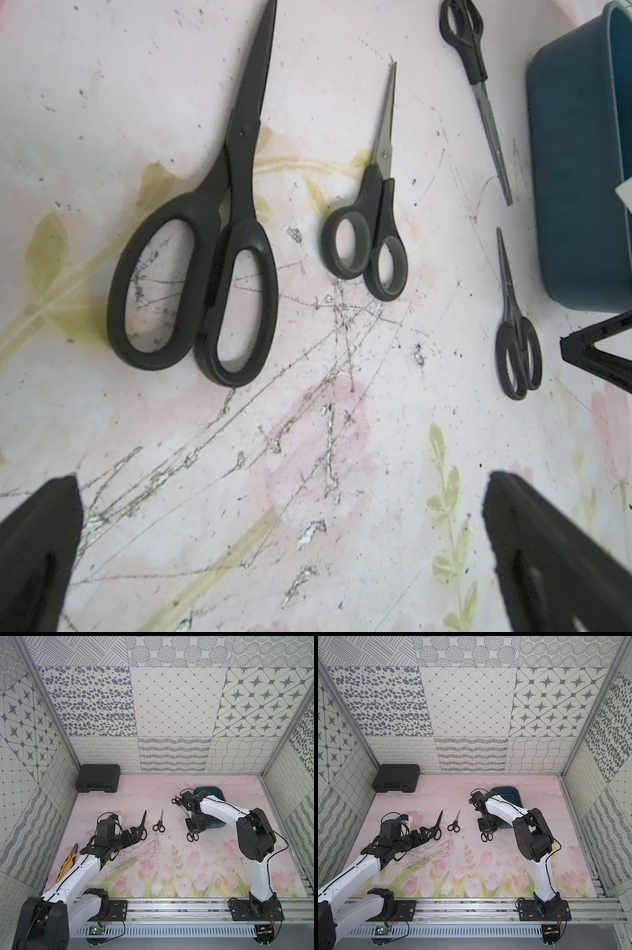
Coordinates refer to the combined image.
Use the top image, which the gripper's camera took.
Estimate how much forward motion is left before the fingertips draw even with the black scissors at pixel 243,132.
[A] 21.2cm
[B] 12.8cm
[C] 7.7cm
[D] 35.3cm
B
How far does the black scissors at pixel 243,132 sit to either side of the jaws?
left 1.7cm
